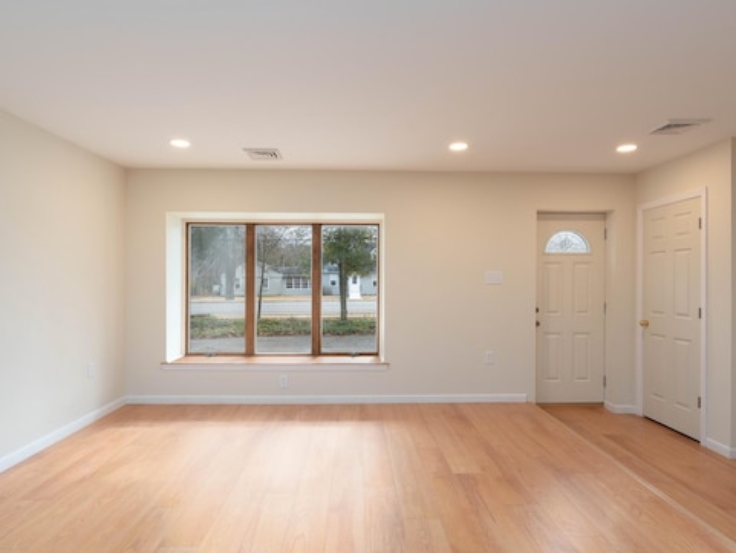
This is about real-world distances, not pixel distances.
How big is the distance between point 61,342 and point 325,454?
7.70 ft

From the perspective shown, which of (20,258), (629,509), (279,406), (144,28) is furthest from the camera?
(279,406)

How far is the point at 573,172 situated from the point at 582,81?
89.0 inches

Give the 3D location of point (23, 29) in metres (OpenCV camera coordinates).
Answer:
(-1.59, -1.14, 2.04)

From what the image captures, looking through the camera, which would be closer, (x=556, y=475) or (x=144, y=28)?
(x=144, y=28)

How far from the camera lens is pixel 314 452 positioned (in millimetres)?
3194

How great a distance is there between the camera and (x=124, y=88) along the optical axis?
2.62m

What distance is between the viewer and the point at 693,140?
11.5 feet

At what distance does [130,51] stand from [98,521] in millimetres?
2456

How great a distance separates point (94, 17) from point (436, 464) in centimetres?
316

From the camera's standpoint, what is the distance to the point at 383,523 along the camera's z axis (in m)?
2.24

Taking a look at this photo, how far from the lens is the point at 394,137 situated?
11.4 feet

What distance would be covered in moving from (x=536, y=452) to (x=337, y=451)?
1504mm

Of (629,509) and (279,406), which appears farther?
(279,406)

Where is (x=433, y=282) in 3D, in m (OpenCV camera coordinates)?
(0.69, 0.07, 4.56)

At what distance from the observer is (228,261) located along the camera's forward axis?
16.2ft

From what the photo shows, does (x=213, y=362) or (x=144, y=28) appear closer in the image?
(x=144, y=28)

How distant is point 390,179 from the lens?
457 cm

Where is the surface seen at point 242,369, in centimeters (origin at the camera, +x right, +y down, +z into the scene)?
(-132, 99, 449)

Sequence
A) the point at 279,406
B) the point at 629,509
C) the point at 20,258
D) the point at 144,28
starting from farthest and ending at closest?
1. the point at 279,406
2. the point at 20,258
3. the point at 629,509
4. the point at 144,28

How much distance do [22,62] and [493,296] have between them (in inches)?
162

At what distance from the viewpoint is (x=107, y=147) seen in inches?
149

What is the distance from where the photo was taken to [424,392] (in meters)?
4.52
